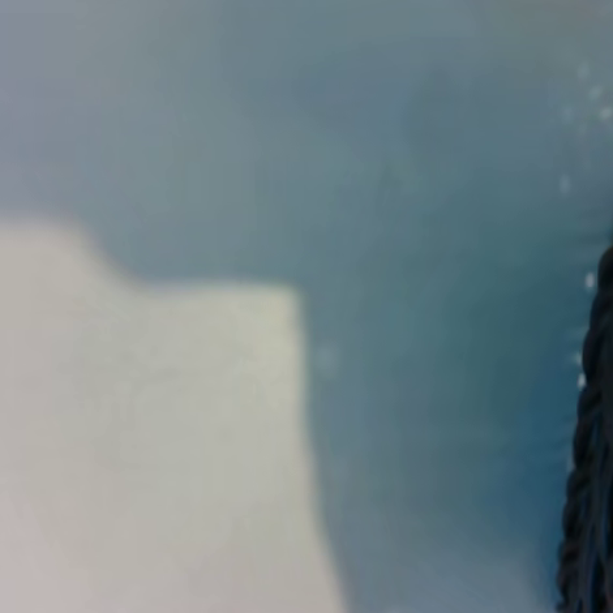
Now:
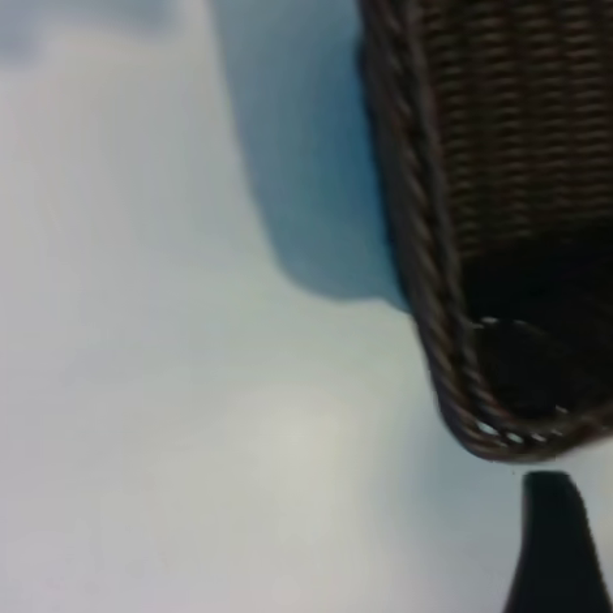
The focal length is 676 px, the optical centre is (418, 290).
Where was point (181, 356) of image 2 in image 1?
out of view
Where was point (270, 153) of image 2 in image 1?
[363, 450]
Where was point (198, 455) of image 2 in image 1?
out of view
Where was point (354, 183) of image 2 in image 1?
[497, 474]
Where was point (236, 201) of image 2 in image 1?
[292, 528]
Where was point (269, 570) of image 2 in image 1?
out of view
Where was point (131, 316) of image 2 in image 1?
out of view
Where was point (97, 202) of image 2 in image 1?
[26, 568]
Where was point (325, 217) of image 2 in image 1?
[440, 527]
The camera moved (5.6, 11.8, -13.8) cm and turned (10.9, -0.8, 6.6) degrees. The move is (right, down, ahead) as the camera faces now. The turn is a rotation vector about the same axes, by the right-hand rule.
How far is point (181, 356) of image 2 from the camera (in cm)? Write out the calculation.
In image 1: out of view, so can't triangulate
Estimated depth ≈ 28.0 cm
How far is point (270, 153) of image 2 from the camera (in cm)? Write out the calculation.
In image 1: (363, 450)
Lens distortion: small
With the camera's turn undone = (363, 450) rotated by (-10.9, 0.8, -6.6) degrees = (397, 599)
Parallax in y = 599 - 153 = 446 px
Pixels from centre = 599 - 290 = 309 px
Depth = (focal length * move down - pixels from centre * move ahead) / parallax = (676 * 11.8 - 309 * (-13.8)) / 446 = (7976.8 - (-4264.2)) / 446 = 12241 / 446 = 27.4 cm
